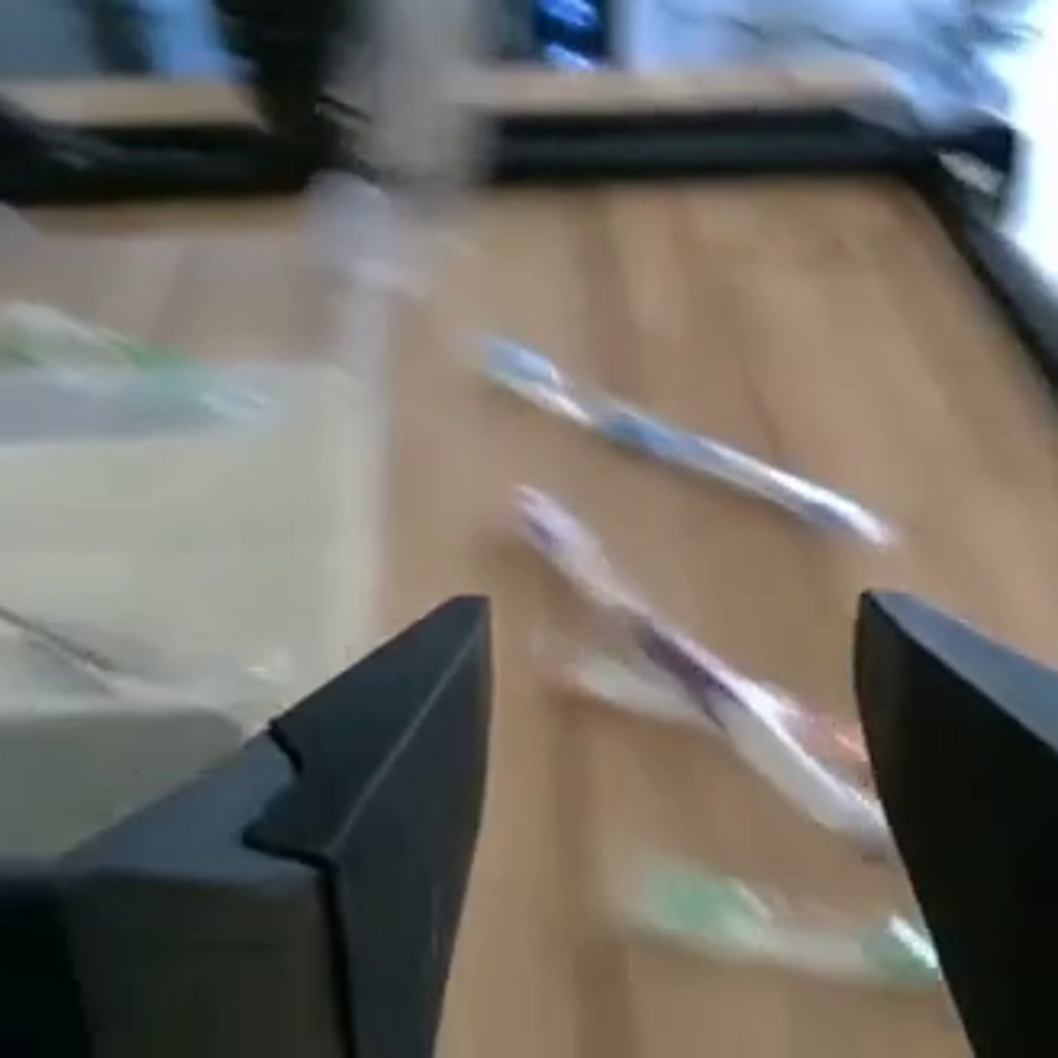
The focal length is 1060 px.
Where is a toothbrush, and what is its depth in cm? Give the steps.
Location: (520, 369)
Edge pixels: (480, 353), (889, 544)
Apparent size = √((889 - 480)² + (544 - 353)²) = 451 px
Real size ≈ 20.3 cm
Depth = focal length × real size / apparent size = 1060 × 20.3 / 451 = 47.7 cm
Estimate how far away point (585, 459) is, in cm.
44.4
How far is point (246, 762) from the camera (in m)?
0.069
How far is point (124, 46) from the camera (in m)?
1.528
